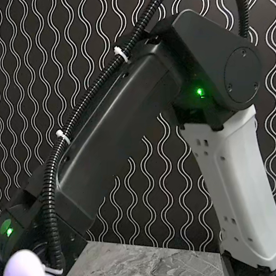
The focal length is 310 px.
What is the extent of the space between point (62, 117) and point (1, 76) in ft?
0.715

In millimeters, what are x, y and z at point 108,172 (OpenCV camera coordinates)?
(-29, 30, 291)

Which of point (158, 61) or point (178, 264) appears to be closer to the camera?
point (158, 61)

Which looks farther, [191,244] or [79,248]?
[191,244]

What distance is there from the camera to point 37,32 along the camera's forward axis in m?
0.789

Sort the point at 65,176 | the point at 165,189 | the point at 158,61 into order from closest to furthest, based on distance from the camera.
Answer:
the point at 65,176 → the point at 158,61 → the point at 165,189

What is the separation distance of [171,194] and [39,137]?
36.7 centimetres

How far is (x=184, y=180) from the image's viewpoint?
80.0cm

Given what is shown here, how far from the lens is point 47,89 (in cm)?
81.0

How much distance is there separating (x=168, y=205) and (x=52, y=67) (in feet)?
1.433

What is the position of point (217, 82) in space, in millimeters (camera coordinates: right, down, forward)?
(66, -48, 333)

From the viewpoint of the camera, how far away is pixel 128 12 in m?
0.750

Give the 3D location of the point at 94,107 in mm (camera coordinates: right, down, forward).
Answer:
(-43, -28, 300)

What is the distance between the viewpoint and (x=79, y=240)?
0.877 ft

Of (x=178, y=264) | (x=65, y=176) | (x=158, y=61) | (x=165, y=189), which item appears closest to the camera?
(x=65, y=176)

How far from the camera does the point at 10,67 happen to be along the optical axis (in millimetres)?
819

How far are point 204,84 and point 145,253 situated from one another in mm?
514

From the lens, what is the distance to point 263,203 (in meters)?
0.418

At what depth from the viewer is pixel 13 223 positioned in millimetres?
263

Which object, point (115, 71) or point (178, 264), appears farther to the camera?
point (178, 264)

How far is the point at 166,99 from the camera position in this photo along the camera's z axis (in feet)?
1.070

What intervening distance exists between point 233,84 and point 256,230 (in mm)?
168

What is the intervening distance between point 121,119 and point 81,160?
5.3cm
